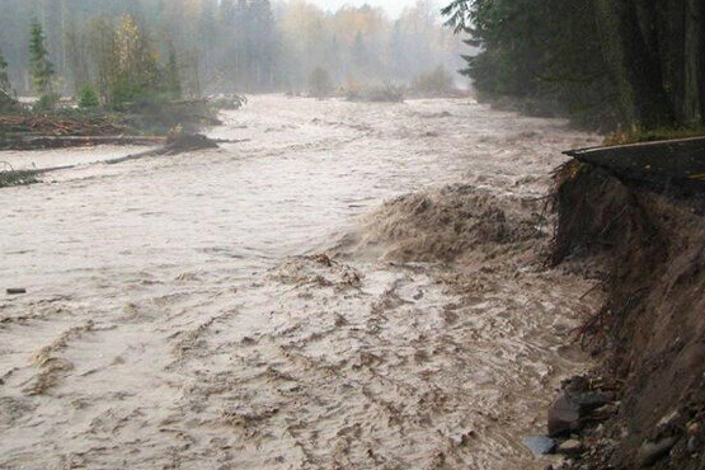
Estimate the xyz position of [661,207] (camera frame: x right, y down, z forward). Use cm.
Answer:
(164, -15, 368)

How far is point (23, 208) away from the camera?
12120mm

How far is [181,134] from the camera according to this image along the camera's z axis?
22807mm

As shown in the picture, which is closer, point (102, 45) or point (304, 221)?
point (304, 221)

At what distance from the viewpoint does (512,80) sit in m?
28.6

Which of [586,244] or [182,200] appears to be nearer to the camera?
[586,244]

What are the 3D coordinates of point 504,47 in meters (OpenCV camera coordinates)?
(5.56, -6.83, 25.21)

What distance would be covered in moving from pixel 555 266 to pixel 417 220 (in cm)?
244

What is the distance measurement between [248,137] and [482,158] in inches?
435

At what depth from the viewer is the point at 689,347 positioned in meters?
2.88

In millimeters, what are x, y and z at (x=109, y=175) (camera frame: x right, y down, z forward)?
(-5606, -1365, 15964)

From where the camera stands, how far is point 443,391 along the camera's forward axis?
5.02 m

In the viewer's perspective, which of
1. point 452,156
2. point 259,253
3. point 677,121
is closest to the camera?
point 677,121

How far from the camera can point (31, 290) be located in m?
7.41

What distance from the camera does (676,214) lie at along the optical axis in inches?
137

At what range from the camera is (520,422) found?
4524 millimetres

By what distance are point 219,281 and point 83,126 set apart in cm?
1830

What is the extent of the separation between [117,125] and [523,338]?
21.9 m

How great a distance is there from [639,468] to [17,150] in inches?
872

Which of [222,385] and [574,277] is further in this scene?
[574,277]

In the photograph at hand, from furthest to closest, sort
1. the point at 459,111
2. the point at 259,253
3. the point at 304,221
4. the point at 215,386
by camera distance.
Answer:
the point at 459,111 → the point at 304,221 → the point at 259,253 → the point at 215,386

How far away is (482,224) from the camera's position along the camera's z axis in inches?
354

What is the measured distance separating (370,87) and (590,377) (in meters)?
55.4
